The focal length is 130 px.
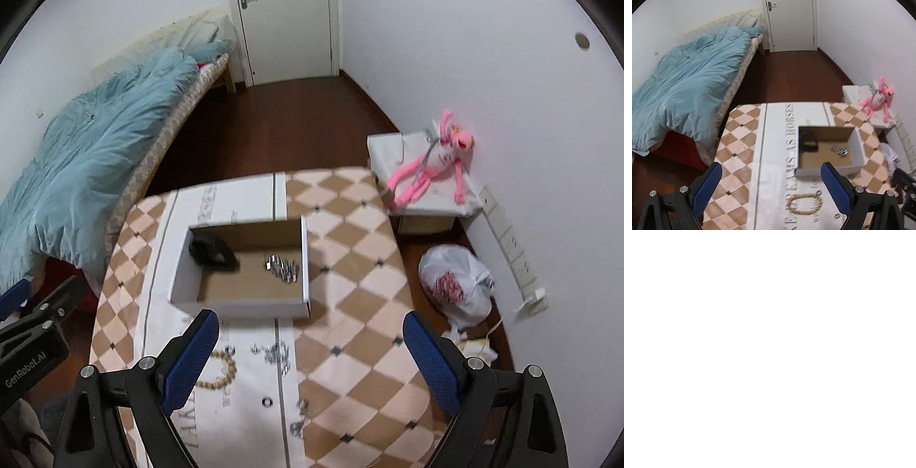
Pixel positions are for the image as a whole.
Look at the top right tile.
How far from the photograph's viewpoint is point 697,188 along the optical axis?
61 millimetres

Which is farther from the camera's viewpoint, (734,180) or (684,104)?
(684,104)

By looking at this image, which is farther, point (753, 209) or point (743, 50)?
point (743, 50)

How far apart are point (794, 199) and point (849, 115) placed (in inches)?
13.91

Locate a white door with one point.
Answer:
(791, 19)

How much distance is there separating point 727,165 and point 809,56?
6.958 ft

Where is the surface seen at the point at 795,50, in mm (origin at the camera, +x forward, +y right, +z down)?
(2183, 418, -1255)

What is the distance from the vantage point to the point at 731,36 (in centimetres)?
115.1

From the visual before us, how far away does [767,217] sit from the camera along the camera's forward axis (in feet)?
0.74

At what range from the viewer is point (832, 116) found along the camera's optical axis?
0.42 metres

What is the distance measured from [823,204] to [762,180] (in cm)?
17.2

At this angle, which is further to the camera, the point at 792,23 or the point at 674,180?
the point at 792,23

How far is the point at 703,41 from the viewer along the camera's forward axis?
1.34 metres

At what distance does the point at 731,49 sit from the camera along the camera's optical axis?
2.578 ft

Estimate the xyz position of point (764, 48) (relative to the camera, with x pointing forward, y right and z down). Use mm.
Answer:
(2140, -178, -1272)

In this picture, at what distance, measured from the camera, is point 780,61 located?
1858 mm

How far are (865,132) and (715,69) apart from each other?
69.5 cm

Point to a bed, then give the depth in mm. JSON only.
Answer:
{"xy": [737, 70], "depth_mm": 689}

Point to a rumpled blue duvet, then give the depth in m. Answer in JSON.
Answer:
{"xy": [684, 90], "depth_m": 0.385}

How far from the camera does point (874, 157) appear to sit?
289mm
